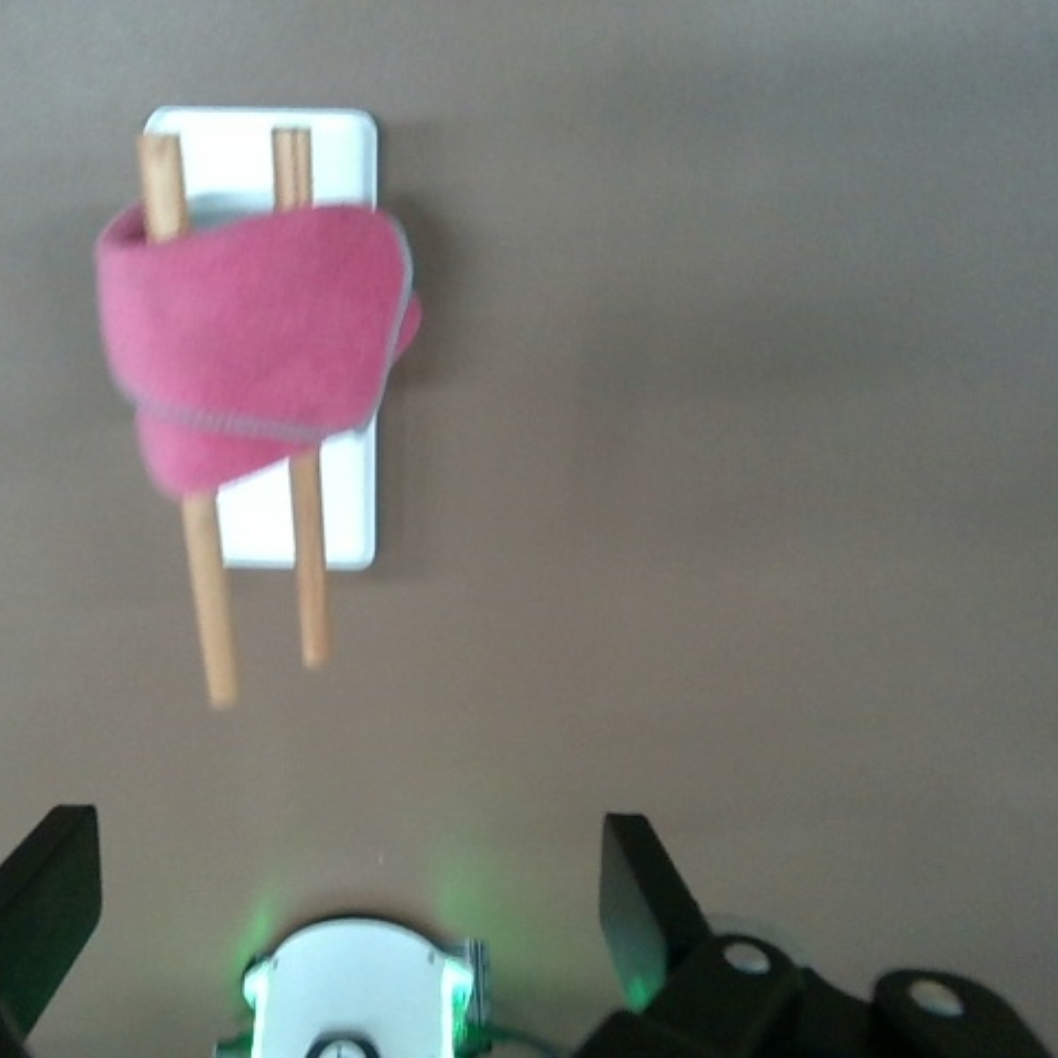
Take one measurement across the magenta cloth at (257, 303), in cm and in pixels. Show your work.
True size ~ 9.0 cm
Opposite edges: (242, 220), (285, 457)
Apparent size = sqrt((285 - 242)**2 + (457 - 220)**2) = 241 px
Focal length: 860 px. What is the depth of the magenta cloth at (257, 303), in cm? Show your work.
Depth = focal length * true size / apparent size = 860 * 9.0 / 241 = 32.1 cm
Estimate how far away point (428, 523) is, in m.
0.50
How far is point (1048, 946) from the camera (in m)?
0.68
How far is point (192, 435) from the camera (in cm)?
31.9
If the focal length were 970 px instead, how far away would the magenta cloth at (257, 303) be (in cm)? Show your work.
Depth = focal length * true size / apparent size = 970 * 9.0 / 241 = 36.2 cm
